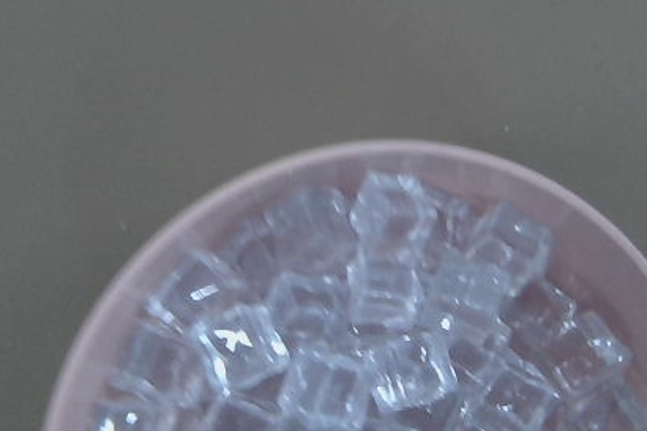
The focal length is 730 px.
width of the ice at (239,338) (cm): 2
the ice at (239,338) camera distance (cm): 23
